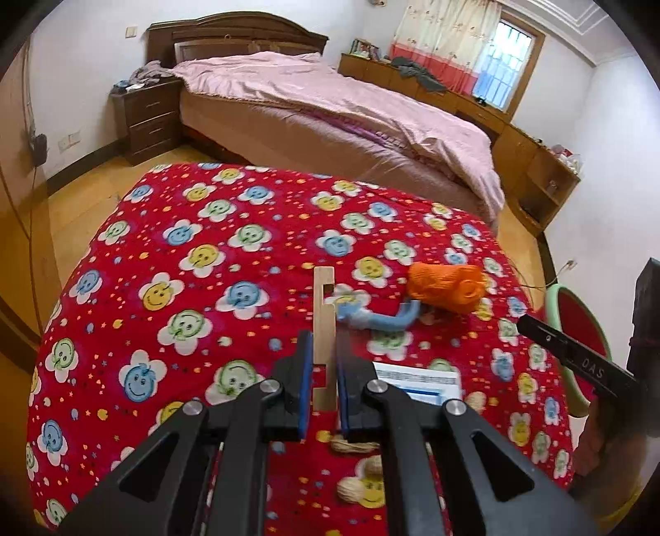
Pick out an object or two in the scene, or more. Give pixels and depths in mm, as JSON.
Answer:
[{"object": "wooden stick", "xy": [322, 313], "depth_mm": 126}]

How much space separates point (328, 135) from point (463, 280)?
0.879 metres

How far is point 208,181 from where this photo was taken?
0.952 feet

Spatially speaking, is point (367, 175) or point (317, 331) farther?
point (367, 175)

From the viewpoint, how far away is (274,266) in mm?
226

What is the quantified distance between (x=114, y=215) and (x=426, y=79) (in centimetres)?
335.2

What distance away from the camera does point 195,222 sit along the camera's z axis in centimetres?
23.9

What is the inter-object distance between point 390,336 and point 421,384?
54 millimetres

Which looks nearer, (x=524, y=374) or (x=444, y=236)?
(x=524, y=374)

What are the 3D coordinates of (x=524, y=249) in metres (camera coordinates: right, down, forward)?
(1.638, -0.195, 1.640)

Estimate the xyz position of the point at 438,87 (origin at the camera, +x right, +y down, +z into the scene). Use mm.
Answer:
(1334, -2217, 2219)

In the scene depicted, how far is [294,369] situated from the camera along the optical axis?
0.277ft

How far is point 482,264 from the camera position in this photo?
0.307m

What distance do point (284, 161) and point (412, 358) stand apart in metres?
1.061

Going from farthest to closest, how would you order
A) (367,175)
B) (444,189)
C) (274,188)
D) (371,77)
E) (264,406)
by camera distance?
1. (371,77)
2. (367,175)
3. (444,189)
4. (274,188)
5. (264,406)

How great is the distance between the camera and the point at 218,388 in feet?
0.479

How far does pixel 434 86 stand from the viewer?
7.330ft

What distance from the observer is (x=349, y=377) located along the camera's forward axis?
83 millimetres
